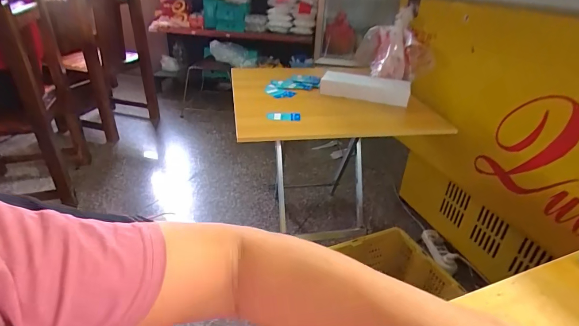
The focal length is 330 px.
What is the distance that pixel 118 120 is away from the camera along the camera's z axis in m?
2.113

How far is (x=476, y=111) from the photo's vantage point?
1024 millimetres

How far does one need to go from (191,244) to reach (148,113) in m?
2.099

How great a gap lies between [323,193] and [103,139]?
1.275m

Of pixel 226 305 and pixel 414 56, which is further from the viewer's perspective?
pixel 414 56

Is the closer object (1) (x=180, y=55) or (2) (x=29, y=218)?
(2) (x=29, y=218)

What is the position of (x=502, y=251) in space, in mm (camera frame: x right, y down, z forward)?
(647, 268, 1003)

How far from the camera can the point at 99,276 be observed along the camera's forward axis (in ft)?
0.694

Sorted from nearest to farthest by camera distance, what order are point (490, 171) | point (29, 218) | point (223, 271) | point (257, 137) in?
point (29, 218) → point (223, 271) → point (257, 137) → point (490, 171)

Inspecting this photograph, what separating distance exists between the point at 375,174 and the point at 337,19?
1048 mm

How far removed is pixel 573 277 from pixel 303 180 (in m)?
1.216

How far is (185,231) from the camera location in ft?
0.888

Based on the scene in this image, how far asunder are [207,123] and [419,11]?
132.0 centimetres

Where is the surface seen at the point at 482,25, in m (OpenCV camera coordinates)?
(0.522, -0.372, 0.895)

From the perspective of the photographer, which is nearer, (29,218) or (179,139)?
(29,218)

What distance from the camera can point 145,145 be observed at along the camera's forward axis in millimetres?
1844

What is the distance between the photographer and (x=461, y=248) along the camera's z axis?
114.3 cm

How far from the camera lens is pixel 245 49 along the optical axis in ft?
7.548

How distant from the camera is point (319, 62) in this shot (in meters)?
2.037

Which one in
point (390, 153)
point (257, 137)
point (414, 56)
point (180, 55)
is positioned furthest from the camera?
point (180, 55)

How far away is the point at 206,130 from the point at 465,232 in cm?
142.5

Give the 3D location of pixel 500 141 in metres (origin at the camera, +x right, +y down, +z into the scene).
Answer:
(0.575, -0.058, 0.900)

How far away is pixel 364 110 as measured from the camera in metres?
0.935
